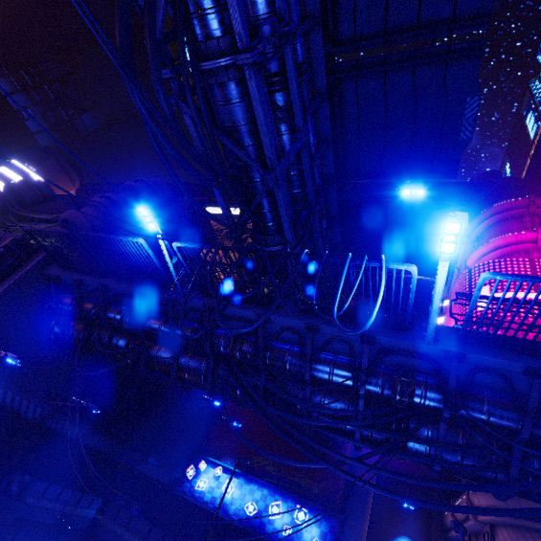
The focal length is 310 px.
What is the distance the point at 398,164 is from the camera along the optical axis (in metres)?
11.4

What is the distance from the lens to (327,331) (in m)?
8.38

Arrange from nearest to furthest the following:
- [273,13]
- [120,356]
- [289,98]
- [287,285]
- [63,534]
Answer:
1. [287,285]
2. [273,13]
3. [289,98]
4. [120,356]
5. [63,534]

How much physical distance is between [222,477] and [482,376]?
23052mm

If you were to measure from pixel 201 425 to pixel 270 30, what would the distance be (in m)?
27.1

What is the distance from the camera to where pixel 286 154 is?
26.8ft

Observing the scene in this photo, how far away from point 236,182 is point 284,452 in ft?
77.6

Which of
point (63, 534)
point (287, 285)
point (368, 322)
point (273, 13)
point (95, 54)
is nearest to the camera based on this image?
point (368, 322)

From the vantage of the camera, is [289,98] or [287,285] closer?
[287,285]

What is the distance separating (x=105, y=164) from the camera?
8119 centimetres

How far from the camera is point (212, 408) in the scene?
28.6 m

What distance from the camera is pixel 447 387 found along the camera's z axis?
22.7ft

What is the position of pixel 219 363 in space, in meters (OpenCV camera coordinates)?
(-1.75, 3.23, 10.59)

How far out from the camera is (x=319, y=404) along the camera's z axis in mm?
7489

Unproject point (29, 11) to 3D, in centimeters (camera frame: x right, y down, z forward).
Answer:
(-4708, -5041, 6169)

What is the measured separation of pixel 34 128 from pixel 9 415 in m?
83.5

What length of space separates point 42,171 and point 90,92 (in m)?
40.5

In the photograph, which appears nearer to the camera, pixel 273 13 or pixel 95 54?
pixel 273 13

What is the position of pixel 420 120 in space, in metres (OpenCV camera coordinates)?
(4.95, -4.93, 10.08)

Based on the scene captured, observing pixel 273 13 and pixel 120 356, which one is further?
pixel 120 356

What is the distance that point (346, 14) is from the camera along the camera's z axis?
887 cm

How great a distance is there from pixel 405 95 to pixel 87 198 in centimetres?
7391

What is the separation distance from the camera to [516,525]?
14.2 metres
